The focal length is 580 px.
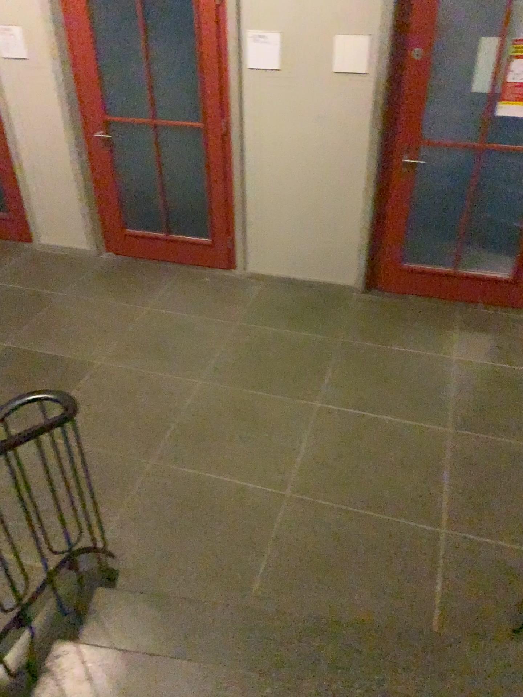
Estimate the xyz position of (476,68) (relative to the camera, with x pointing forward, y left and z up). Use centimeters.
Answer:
(339, -127, 160)

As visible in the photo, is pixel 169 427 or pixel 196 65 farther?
pixel 196 65

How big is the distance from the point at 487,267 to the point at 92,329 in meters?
2.78

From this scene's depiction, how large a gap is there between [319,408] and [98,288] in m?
2.13

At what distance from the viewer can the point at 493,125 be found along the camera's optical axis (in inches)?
139

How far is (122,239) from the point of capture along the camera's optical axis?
15.7 ft

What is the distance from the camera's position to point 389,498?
280cm

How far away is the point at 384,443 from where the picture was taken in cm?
309

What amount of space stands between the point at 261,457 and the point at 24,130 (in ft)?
10.4

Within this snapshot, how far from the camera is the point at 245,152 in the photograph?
13.2 feet

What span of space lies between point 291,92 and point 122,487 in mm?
2613

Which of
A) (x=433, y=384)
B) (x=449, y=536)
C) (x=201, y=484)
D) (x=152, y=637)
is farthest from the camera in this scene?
(x=433, y=384)

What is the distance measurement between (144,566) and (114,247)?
299 centimetres

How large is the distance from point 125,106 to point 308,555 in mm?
3304

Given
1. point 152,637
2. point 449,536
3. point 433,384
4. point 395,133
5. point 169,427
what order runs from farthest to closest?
point 395,133 > point 433,384 > point 169,427 > point 449,536 > point 152,637

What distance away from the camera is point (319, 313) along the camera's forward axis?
416 cm

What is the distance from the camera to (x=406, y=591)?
2.38m

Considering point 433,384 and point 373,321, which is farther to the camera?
point 373,321

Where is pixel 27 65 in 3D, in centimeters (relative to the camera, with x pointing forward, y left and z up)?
(411, 165, 196)

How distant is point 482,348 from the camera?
3.79m

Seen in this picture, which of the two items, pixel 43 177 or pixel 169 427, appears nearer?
pixel 169 427

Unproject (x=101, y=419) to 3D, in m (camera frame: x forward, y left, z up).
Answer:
(3.28, 0.90, -0.44)

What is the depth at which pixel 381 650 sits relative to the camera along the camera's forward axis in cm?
206
